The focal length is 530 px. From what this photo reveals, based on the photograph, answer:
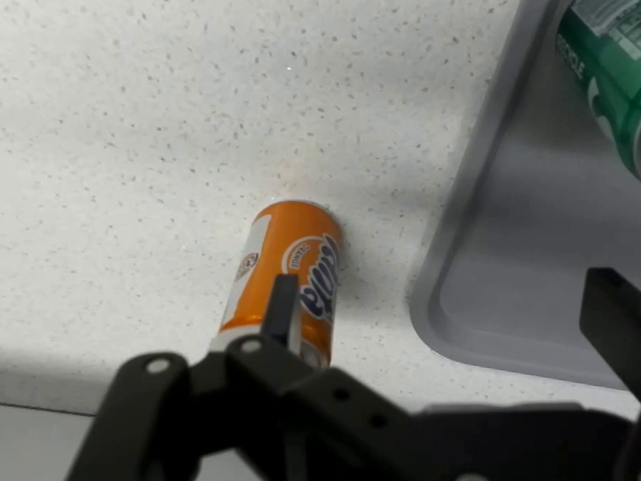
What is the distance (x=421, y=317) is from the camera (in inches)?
13.66

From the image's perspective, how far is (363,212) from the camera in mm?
319

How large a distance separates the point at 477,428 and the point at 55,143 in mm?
298

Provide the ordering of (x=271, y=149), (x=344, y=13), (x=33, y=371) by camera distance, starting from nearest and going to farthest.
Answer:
(x=344, y=13) < (x=271, y=149) < (x=33, y=371)

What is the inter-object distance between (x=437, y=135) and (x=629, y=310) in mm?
170

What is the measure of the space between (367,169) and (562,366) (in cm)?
21.3

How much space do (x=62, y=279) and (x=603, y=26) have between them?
14.20 inches

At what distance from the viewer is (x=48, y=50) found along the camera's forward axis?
10.78 inches

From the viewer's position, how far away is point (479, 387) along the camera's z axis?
413 millimetres

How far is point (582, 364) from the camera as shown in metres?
0.376

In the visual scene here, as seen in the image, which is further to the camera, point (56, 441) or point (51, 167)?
point (56, 441)

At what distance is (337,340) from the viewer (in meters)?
0.392

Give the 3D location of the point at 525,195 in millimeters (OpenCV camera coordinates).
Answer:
(118, -26, 297)

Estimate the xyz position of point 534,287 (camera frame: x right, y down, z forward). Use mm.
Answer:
(141, 31, 340)

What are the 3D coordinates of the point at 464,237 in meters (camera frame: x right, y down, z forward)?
(0.089, -0.002, 0.319)

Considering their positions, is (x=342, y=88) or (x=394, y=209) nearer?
(x=342, y=88)

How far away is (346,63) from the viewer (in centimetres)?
26.2

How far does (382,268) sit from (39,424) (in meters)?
0.347

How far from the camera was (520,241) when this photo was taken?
318 mm

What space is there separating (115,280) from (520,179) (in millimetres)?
276

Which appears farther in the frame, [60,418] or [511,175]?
[60,418]

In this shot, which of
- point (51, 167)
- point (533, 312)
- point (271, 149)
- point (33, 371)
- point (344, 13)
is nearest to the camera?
point (344, 13)

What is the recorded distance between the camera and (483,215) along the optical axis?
30.8 cm
